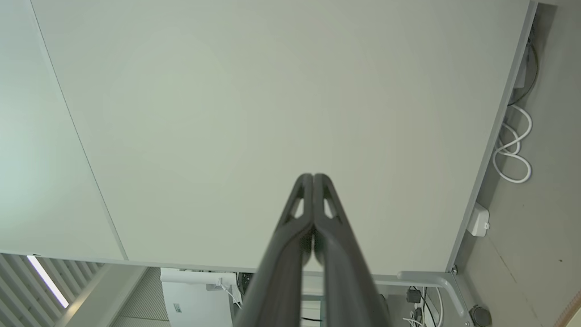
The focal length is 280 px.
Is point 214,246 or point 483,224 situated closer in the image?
point 483,224

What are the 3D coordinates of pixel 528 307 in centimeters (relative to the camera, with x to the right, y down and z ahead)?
(59.4, 36.1, 61.4)

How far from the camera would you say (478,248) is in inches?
33.66

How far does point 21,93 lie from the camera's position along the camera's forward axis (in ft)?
2.576

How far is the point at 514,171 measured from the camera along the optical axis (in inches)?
27.19

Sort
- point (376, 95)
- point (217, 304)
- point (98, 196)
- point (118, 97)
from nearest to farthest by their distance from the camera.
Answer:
point (376, 95) → point (118, 97) → point (98, 196) → point (217, 304)

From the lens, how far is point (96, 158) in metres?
0.867

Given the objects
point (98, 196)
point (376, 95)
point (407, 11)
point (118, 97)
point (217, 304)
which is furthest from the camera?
point (217, 304)

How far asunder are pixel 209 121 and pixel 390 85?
1.580 feet

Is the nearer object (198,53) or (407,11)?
(407,11)

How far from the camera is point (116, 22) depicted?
2.218 ft

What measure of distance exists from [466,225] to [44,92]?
128.1 cm

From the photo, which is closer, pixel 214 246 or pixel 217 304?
pixel 214 246

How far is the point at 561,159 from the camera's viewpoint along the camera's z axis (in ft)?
1.772

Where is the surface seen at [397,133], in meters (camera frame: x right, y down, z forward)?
(0.286, -0.080, 0.722)

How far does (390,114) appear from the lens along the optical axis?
701mm

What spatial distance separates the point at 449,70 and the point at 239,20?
506 millimetres

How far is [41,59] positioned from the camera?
73.3 cm

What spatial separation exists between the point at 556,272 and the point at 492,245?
0.810 ft

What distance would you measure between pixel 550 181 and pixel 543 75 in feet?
0.837

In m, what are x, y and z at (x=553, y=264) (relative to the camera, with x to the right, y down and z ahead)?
(0.588, 0.227, 0.546)

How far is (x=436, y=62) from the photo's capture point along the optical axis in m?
0.628

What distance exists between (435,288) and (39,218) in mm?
1605
